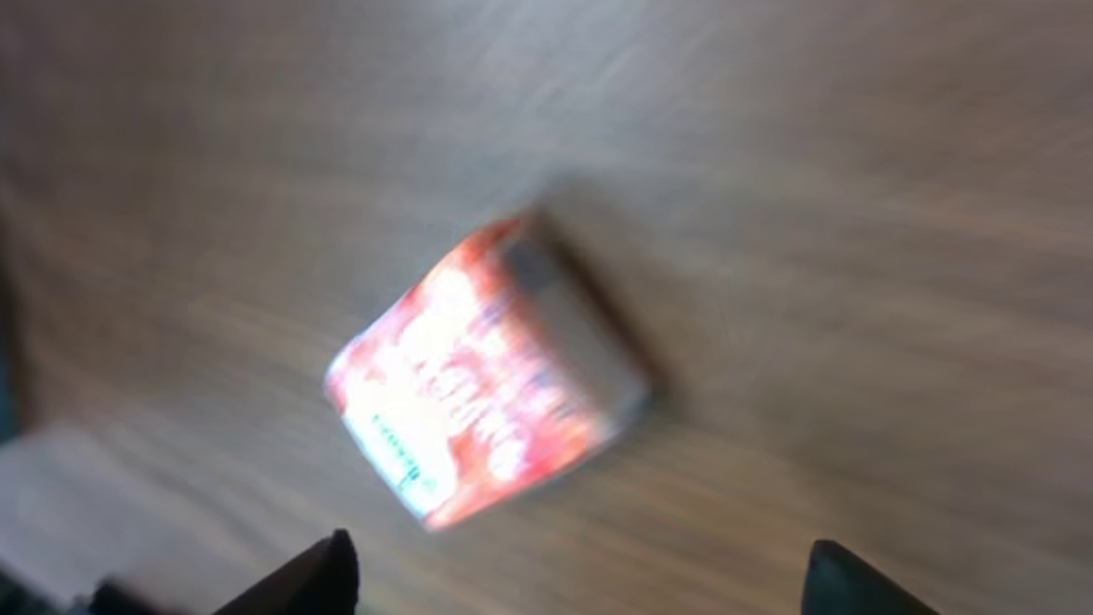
Prompt: How much is the width of the red packet?
Response: roughly 55 millimetres

Prompt: Estimate depth: the red packet.
Response: Around 156 millimetres.

